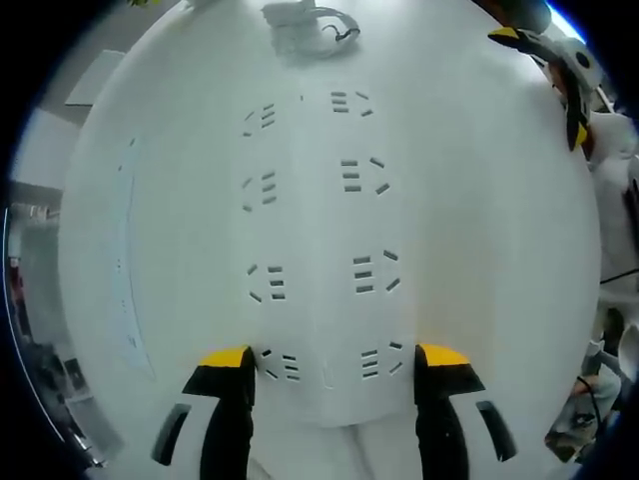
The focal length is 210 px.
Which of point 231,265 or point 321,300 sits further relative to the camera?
point 231,265

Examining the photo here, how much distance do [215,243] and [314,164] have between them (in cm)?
8.8

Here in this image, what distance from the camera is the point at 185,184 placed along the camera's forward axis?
136mm

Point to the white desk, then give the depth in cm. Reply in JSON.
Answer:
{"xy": [499, 251], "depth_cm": 11.6}

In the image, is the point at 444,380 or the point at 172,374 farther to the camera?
the point at 172,374

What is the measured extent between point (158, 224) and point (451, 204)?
0.23m

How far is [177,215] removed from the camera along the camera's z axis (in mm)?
136

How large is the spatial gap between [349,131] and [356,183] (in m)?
0.03

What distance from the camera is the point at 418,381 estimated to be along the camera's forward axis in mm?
84

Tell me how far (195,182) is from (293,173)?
9.6cm

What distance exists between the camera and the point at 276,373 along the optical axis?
100 millimetres

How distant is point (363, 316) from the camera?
0.09 m

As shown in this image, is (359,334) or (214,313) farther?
(214,313)

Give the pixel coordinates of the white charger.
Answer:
(297, 21)

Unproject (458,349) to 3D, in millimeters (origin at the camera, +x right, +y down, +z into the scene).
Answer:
(95, 71, 118)

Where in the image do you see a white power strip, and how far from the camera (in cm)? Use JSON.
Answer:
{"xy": [319, 230], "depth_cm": 9.3}

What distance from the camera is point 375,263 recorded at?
9.5 cm

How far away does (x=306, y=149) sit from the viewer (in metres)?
0.09

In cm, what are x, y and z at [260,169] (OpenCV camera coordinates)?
(-3.5, -4.2, 10.1)

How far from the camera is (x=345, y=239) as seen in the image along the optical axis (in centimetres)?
9.3
